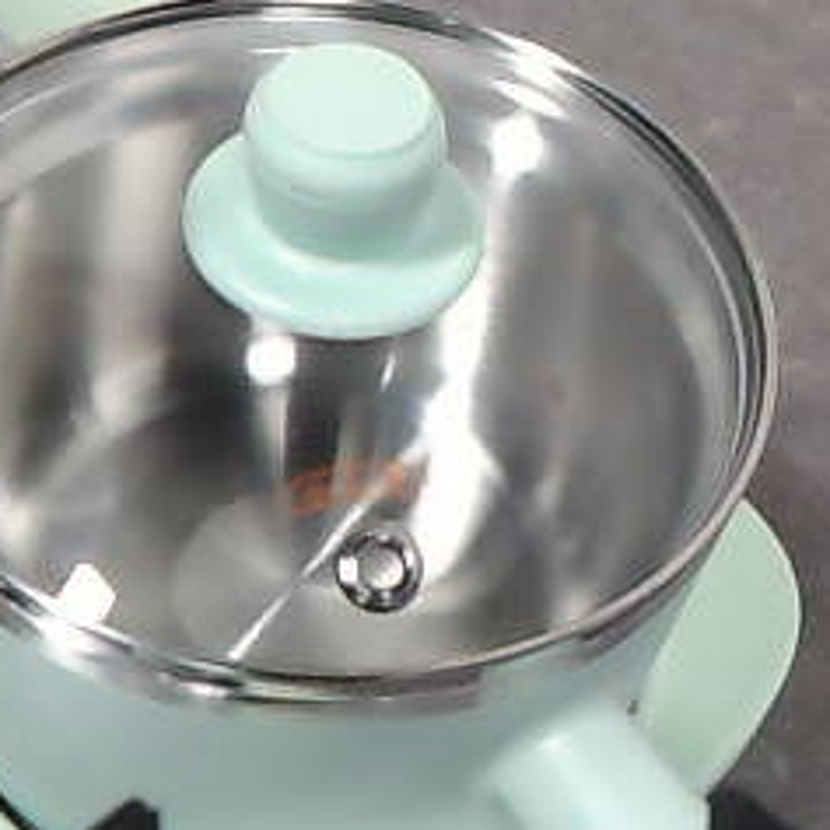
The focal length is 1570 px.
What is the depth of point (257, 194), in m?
0.250
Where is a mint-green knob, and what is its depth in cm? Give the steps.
Pixel: (327, 215)
Edges: (270, 316), (428, 89)
Size in pixels = sqrt((428 - 270)^2 + (316 - 89)^2) = 277 px
Physical size: about 4.3 cm
Depth = focal length * physical size / size in pixels = 1570 * 4.3 / 277 = 24.4 cm
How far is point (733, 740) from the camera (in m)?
0.342
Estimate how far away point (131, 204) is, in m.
0.323
